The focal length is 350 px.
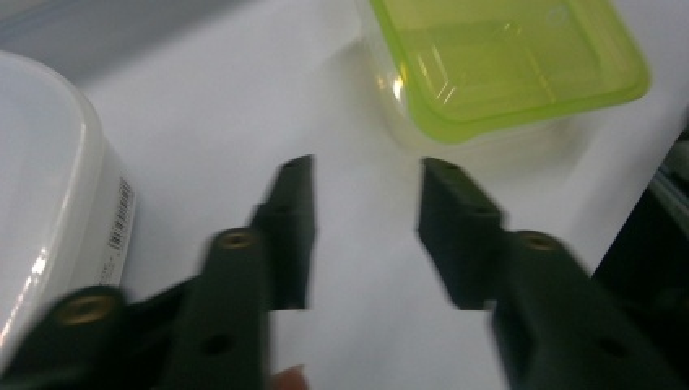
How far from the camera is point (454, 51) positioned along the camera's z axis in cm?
22.6

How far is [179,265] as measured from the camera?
0.153 m

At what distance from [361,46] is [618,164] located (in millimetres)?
187

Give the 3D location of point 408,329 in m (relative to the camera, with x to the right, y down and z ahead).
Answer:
(0.030, 0.064, 0.168)

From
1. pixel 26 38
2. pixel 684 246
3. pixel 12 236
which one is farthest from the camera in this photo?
pixel 684 246

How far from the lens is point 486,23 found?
0.786 ft

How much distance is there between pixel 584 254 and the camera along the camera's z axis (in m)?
0.204

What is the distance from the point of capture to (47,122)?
100 millimetres

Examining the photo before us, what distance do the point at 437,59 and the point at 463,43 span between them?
26mm

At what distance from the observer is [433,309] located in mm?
174

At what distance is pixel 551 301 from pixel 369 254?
117 millimetres

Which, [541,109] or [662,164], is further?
[662,164]

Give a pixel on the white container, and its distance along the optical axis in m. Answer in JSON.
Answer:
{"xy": [49, 202], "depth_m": 0.094}

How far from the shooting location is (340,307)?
163mm

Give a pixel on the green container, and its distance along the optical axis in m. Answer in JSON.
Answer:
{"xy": [502, 65], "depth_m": 0.232}

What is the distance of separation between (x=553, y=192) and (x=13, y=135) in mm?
248

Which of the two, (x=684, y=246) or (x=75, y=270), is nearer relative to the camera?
(x=75, y=270)

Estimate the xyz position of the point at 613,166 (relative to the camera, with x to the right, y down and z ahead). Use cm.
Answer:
(17.8, -1.9, 23.2)

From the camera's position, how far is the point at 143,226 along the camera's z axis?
154 mm
